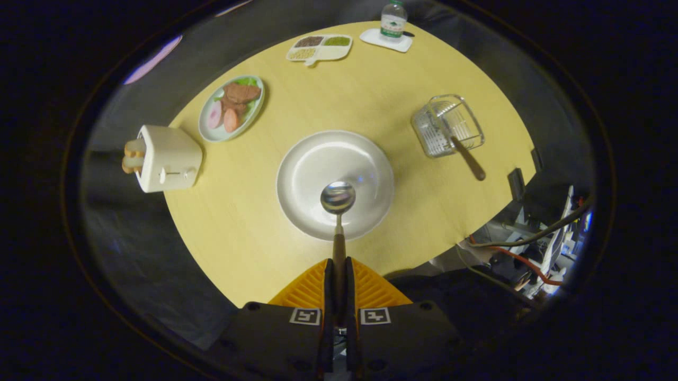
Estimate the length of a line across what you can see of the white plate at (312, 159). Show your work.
Physical span ≈ 21.0 cm
Edges: (276, 185), (394, 185)
Apparent span = 394 − 276 = 118 px
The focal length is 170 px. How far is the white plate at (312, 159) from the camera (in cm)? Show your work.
Depth = focal length × physical span / apparent span = 170 × 21.0 / 118 = 30.3 cm
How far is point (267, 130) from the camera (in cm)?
32.6
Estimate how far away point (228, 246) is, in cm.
36.8
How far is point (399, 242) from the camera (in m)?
0.318
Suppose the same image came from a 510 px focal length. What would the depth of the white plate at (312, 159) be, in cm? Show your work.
Depth = focal length × physical span / apparent span = 510 × 21.0 / 118 = 90.8 cm
